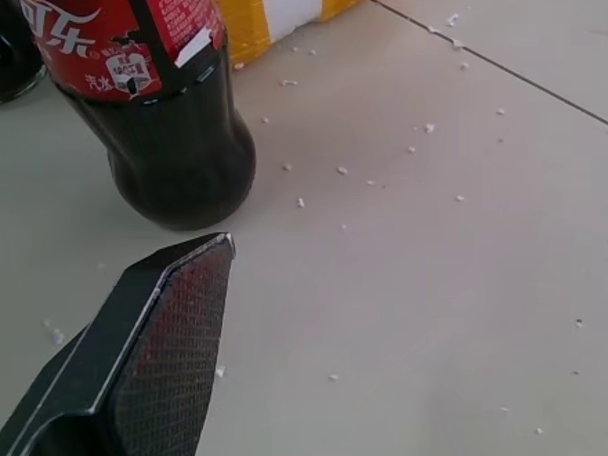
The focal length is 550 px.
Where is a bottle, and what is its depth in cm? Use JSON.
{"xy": [118, 4], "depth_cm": 14.6}
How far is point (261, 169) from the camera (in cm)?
25.6
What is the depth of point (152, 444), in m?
0.066
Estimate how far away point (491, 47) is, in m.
0.302
